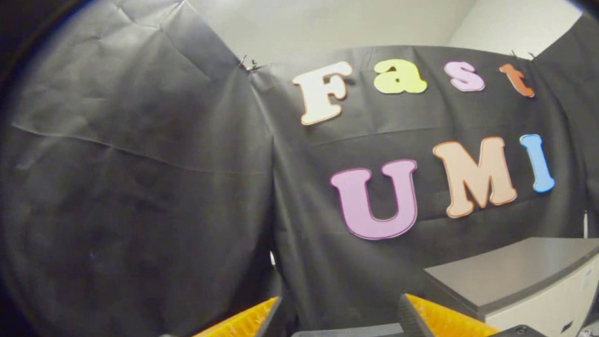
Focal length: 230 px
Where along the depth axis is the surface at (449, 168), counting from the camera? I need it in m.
Somewhere near 0.682 meters.
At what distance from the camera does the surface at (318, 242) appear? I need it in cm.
The camera is 72.8 centimeters from the surface at (318, 242).
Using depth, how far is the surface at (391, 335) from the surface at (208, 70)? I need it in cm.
Looks like 109.0 centimeters.
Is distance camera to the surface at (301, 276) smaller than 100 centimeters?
Yep
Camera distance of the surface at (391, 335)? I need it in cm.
40.9 centimeters or so.
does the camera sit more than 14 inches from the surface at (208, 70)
Yep
